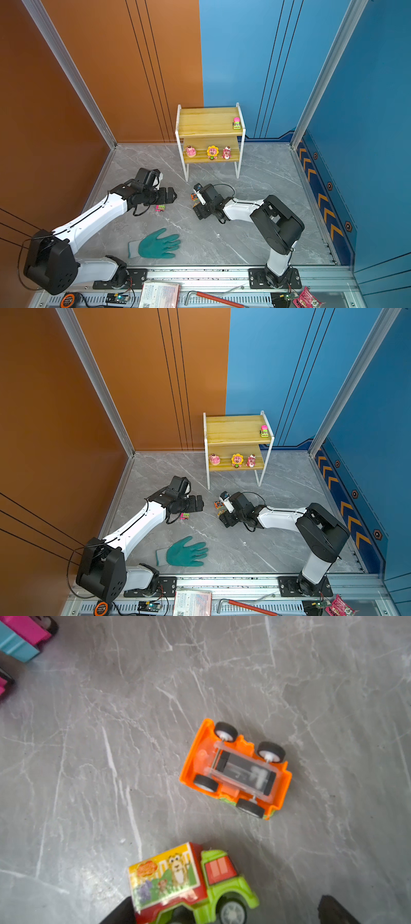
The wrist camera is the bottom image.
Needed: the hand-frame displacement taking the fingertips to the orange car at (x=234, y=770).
4mm right / 51mm up / 25mm forward.
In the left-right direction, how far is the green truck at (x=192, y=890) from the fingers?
14mm left.
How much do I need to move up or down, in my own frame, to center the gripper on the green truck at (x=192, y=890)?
13mm up.
